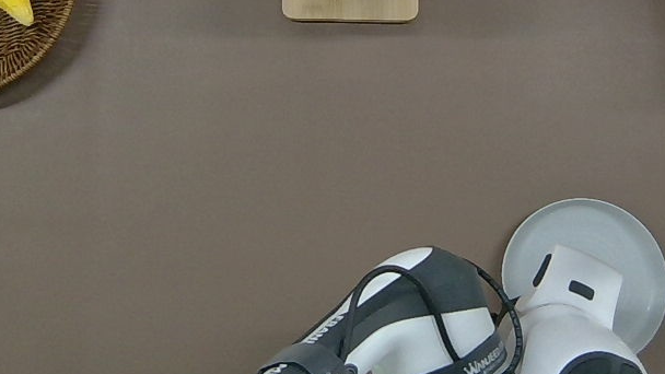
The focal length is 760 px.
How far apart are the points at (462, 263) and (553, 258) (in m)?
0.124
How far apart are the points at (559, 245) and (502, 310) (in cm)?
9.7
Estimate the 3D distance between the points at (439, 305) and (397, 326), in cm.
3.3
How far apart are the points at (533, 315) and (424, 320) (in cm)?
12.7
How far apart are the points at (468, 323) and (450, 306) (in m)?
0.019
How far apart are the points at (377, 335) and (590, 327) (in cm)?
15.0
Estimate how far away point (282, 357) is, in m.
0.503
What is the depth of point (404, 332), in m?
0.509
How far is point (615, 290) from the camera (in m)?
0.637
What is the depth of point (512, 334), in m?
0.605
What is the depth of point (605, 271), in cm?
64.0
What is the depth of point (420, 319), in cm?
51.5
